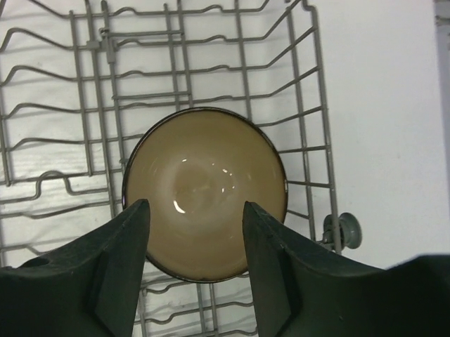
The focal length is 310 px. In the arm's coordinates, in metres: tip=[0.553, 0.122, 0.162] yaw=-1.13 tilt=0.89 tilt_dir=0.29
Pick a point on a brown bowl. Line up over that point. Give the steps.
Brown bowl: at (204, 165)
Spot straight below the gripper: (174, 191)
Offset right in the picture: about 0.024 m
Offset up in the picture: about 0.021 m
Picture right, in the arm's axes = (cos(yaw), sin(yaw)) = (cos(-1.13), sin(-1.13)) = (0.427, -0.904)
Picture up, in the arm's axes = (-sin(yaw), cos(yaw)) = (0.904, 0.427)
Move = offset right * picture right + offset up * picture up = 0.024 * (0.427, -0.904) + 0.021 * (0.904, 0.427) = (0.029, -0.013) m
New position = tip + move = (0.553, 0.122) + (0.029, -0.013) = (0.582, 0.109) m
Length of the move = sqrt(0.029^2 + (-0.013)^2) = 0.032 m
Already lined up (within 0.02 m)? 0.032 >= 0.02, so no
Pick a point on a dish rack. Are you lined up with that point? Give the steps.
Dish rack: at (24, 136)
Spot straight below the gripper: (174, 191)
Offset right in the picture: about -0.129 m
Offset up in the picture: about 0.046 m
Picture right, in the arm's axes = (cos(yaw), sin(yaw)) = (cos(-1.13), sin(-1.13)) = (0.427, -0.904)
Picture up, in the arm's axes = (-sin(yaw), cos(yaw)) = (0.904, 0.427)
Move = offset right * picture right + offset up * picture up = -0.129 * (0.427, -0.904) + 0.046 * (0.904, 0.427) = (-0.013, 0.136) m
New position = tip + move = (0.553, 0.122) + (-0.013, 0.136) = (0.540, 0.258) m
Length of the move = sqrt((-0.013)^2 + 0.136^2) = 0.137 m
Lined up (within 0.02 m)? 0.137 >= 0.02, so no
